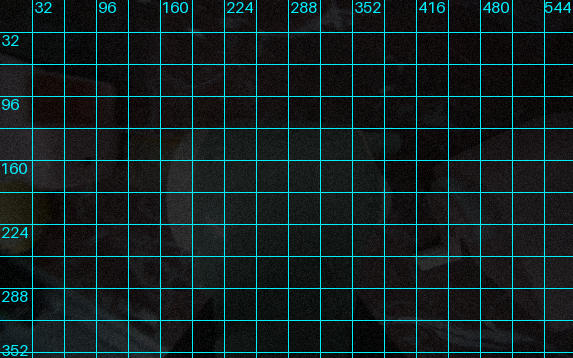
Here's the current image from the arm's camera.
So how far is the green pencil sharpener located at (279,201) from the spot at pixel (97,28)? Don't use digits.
Nine inches

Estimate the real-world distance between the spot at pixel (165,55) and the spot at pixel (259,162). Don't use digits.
Six inches

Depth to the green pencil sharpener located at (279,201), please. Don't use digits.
Two inches

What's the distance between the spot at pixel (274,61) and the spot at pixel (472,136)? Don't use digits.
Five inches

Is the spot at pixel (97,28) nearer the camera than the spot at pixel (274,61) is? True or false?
False

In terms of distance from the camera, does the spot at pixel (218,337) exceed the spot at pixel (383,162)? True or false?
False

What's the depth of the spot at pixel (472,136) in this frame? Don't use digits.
Five inches

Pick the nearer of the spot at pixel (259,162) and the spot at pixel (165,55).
The spot at pixel (259,162)

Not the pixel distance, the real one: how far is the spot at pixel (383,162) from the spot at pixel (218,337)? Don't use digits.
Five inches

